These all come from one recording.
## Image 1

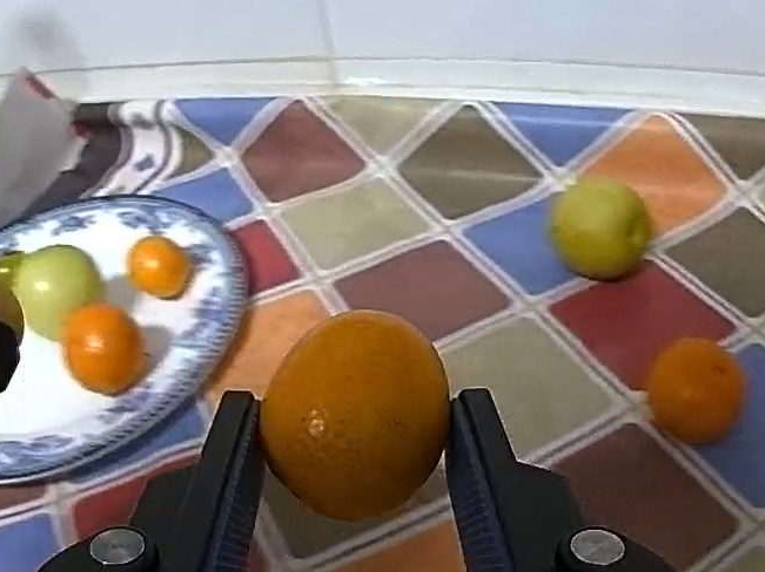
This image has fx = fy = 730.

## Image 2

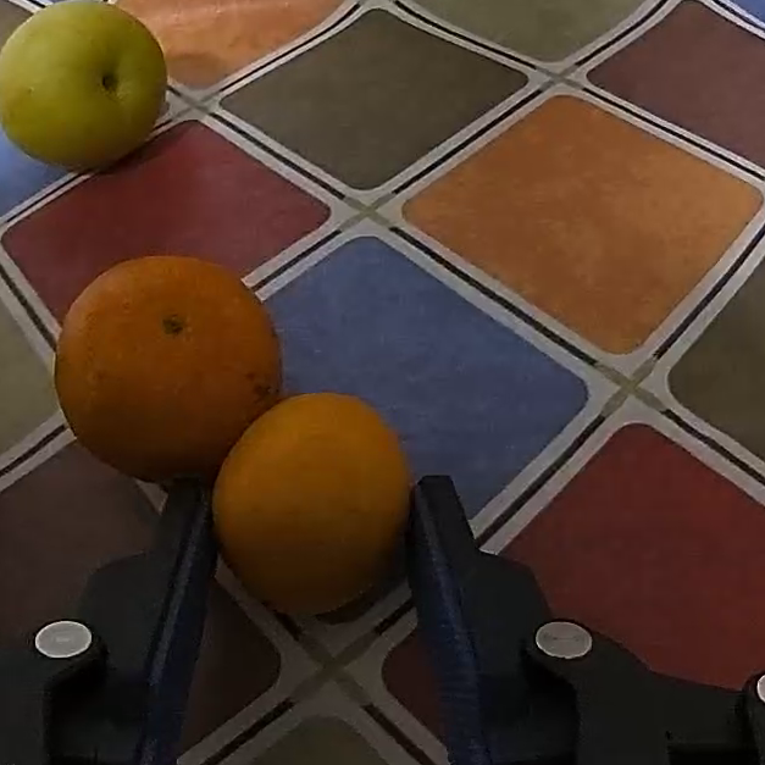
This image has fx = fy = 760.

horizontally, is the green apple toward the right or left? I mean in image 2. left
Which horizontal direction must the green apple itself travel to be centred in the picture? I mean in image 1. left
